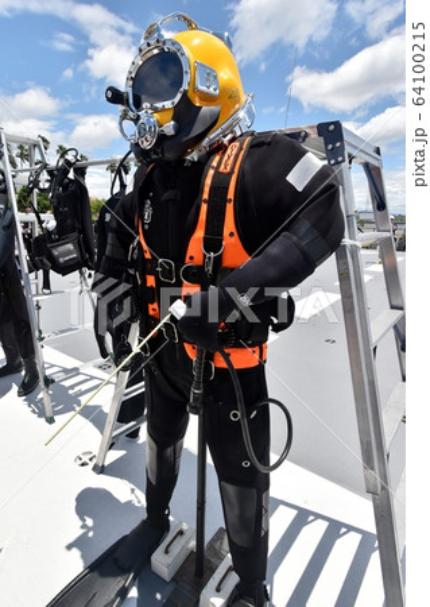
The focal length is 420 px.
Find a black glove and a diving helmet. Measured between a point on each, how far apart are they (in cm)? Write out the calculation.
Black glove: pixel (205, 317), depth: about 93.2 cm
Diving helmet: pixel (182, 93), depth: about 100.6 cm
Difference across the image: about 53.8 cm
Depth difference = 100.6 - 93.2 = 7.4 cm
Distance = sqrt(difference across the image^2 + depth difference^2) = sqrt(53.8^2 + 7.4^2) = 54.3 cm
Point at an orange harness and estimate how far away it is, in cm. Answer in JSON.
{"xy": [212, 246], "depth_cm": 98.6}
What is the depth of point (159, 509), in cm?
141.2
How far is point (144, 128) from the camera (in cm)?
102.9
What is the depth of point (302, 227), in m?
0.91
